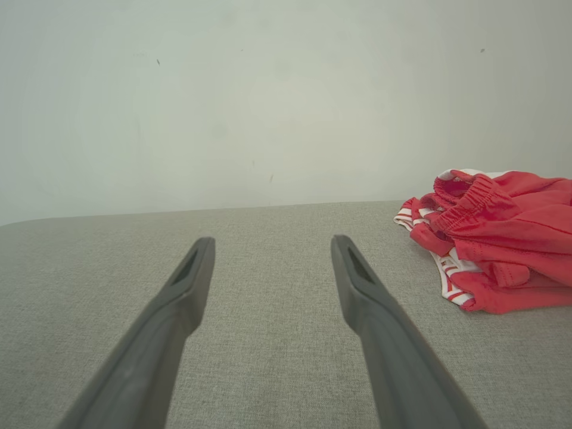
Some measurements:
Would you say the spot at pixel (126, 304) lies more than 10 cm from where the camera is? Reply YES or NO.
YES
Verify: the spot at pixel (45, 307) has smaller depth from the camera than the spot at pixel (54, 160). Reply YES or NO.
YES
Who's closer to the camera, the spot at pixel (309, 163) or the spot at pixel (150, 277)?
the spot at pixel (150, 277)
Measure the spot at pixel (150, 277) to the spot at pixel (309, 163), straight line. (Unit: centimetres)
40.1 cm
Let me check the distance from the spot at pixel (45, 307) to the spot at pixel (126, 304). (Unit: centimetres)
9.2 cm
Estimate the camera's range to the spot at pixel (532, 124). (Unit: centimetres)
53.8 cm
